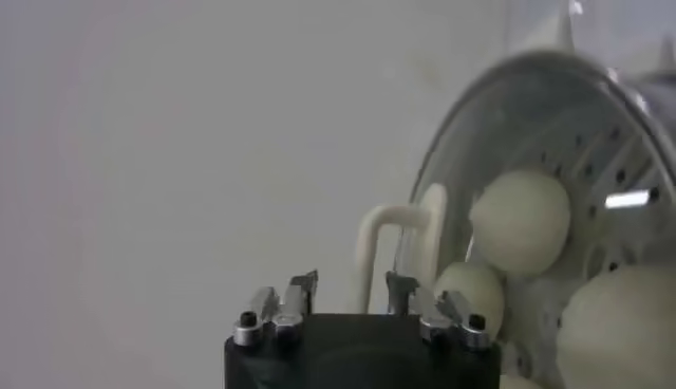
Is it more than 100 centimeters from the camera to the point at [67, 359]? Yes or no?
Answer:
no
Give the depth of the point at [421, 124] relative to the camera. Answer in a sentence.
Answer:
From the viewpoint of this photo, the point at [421, 124] is 24.1 inches away.
